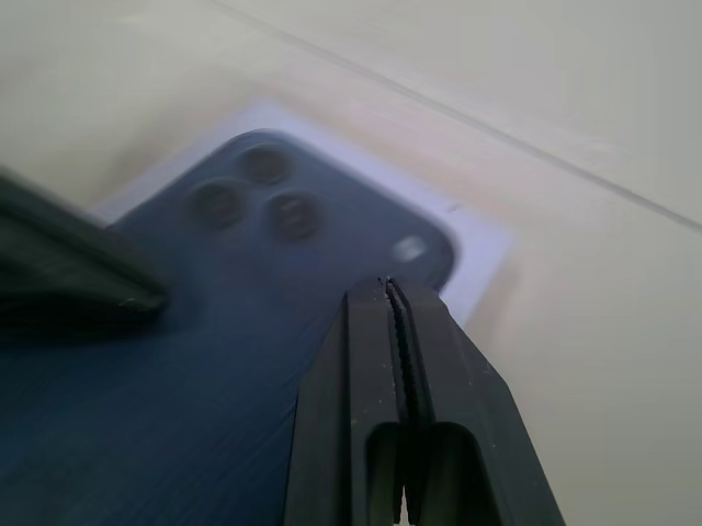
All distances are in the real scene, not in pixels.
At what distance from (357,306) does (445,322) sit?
0.016m

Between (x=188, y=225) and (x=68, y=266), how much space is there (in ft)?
0.105

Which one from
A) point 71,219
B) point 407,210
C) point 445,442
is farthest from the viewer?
point 407,210

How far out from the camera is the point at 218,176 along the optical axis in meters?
0.122

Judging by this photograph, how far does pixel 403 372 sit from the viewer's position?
0.220 ft

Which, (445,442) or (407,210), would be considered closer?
(445,442)

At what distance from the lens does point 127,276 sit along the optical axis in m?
0.095

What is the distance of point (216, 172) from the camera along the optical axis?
123 millimetres

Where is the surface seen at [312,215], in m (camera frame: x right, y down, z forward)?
(-0.009, -0.013, 0.120)

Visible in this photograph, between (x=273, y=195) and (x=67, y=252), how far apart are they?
5.4cm

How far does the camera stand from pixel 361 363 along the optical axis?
0.065m

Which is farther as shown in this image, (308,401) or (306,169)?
(306,169)

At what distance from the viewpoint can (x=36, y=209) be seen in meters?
0.085

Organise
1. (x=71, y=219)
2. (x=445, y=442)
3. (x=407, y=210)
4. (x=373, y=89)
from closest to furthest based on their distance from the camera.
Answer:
(x=445, y=442), (x=71, y=219), (x=407, y=210), (x=373, y=89)

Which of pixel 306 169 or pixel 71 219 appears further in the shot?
pixel 306 169

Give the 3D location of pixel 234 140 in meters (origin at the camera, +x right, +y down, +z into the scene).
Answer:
(-0.034, -0.037, 0.132)

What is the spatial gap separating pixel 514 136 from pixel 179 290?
0.169m

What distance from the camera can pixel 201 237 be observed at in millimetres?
111

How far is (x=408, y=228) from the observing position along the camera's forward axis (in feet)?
0.401

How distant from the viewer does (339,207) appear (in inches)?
4.78

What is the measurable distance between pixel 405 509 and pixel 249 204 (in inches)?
3.27

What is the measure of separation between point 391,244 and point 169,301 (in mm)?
58

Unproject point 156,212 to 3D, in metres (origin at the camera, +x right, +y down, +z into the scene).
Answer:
(-0.049, -0.013, 0.112)
